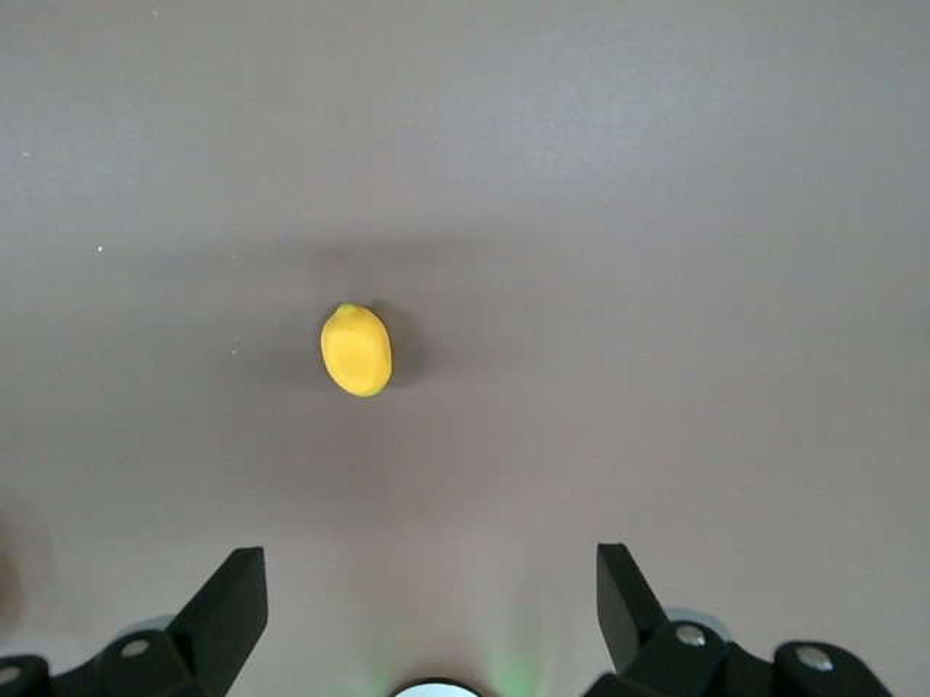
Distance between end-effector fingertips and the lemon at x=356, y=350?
361 millimeters.
